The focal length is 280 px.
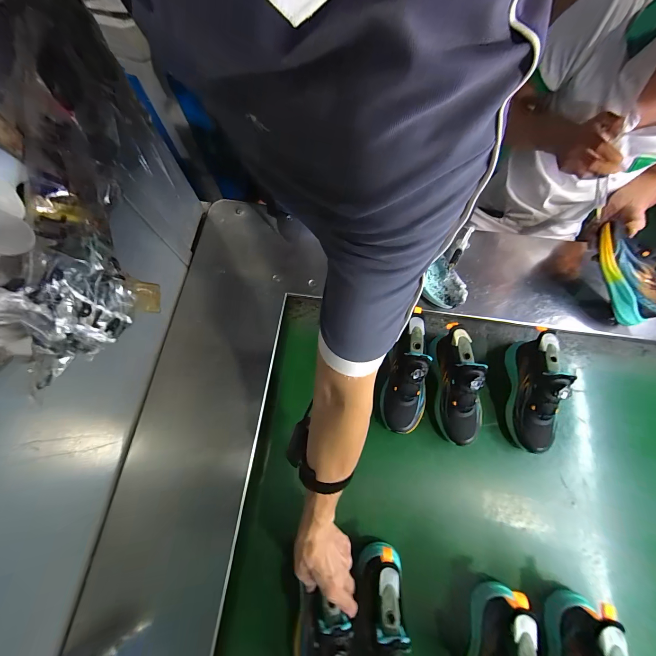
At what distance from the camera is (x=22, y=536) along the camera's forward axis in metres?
0.44

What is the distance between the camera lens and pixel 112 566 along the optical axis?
51.3cm

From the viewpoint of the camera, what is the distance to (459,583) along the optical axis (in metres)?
0.51

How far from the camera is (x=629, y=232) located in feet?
1.97

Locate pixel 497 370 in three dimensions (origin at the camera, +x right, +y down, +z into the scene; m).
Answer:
(0.383, 0.096, 0.640)

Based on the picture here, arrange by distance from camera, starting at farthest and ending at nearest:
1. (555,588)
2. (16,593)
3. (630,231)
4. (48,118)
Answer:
(630,231)
(555,588)
(16,593)
(48,118)

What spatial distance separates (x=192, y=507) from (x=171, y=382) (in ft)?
0.86

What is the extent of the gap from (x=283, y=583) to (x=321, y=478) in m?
0.34

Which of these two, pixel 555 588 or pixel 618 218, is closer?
pixel 555 588

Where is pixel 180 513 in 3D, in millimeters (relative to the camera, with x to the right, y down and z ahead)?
(-300, 378, 577)

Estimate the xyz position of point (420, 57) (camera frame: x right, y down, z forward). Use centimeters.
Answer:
(4.0, -11.8, 12.3)

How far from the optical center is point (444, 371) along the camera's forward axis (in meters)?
0.58

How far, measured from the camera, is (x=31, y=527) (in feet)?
1.47

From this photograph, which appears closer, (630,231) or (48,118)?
(48,118)

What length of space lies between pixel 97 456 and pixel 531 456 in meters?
0.83

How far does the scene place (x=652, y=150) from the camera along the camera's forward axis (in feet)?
2.04

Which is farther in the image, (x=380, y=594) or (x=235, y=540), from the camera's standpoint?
(x=235, y=540)

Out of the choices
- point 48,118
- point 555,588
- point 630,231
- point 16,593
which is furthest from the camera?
point 630,231

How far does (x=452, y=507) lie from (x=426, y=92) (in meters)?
0.67

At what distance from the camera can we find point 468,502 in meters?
0.57

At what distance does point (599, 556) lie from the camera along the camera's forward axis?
0.52 m

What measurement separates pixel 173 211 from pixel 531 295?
0.84 m

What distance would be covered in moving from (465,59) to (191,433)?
67.9 centimetres
